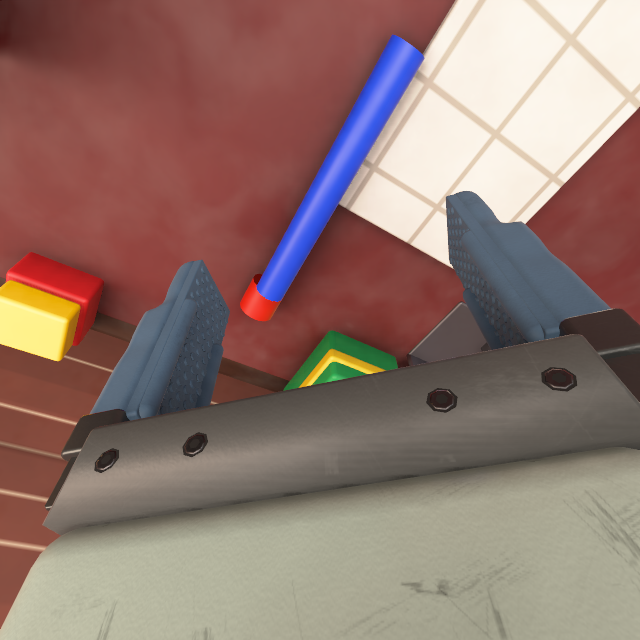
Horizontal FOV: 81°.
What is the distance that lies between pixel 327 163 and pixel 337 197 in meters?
0.019

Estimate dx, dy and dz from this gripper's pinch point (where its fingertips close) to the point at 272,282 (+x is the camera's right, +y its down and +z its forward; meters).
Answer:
(-0.034, 0.000, 0.097)

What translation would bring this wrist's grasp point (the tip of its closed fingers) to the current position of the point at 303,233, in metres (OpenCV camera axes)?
(-0.013, -0.028, 0.078)

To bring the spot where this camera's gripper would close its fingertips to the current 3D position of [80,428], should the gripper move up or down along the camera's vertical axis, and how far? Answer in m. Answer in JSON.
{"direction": "down", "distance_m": 0.050}

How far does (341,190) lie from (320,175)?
0.015 m

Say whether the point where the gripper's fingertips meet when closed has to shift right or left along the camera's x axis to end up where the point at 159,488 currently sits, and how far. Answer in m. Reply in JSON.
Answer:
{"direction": "left", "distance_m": 0.029}

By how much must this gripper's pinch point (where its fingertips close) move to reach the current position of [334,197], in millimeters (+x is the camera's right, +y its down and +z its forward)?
(6, -47, 67)

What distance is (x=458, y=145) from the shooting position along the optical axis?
0.218m

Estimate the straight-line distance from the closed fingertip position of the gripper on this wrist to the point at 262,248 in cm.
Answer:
12.3

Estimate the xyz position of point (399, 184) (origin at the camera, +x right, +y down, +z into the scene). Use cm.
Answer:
(4.9, -8.4, 23.2)

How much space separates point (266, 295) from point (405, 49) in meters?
0.155

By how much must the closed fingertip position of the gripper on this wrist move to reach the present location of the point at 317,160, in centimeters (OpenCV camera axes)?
(-0.4, -7.2, 7.5)

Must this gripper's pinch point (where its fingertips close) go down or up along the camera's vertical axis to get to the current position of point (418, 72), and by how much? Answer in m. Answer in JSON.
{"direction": "up", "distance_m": 0.104}

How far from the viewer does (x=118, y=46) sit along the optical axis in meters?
0.190

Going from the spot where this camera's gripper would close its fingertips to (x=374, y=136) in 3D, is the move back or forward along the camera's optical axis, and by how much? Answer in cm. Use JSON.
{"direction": "forward", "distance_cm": 5.1}

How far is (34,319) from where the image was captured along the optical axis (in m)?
0.239

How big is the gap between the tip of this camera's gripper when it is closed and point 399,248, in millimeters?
129

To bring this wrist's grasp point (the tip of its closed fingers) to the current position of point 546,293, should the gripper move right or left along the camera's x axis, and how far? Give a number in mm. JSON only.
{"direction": "right", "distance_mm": 48}

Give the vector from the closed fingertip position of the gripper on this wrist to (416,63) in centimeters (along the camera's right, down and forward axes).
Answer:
(4.5, -10.1, 3.3)

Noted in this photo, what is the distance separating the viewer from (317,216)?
8.81 inches
